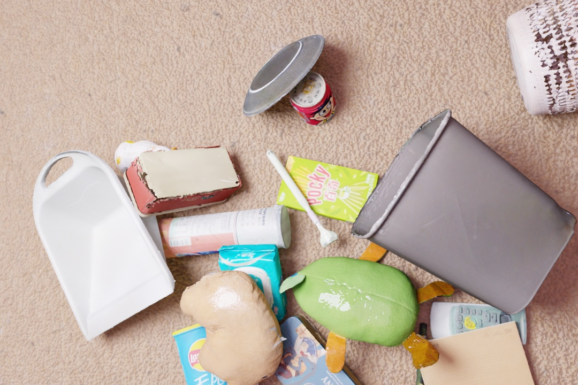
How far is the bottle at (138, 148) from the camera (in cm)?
86.8
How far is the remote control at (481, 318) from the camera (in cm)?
73.2
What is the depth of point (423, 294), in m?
0.69
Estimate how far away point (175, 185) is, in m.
0.74
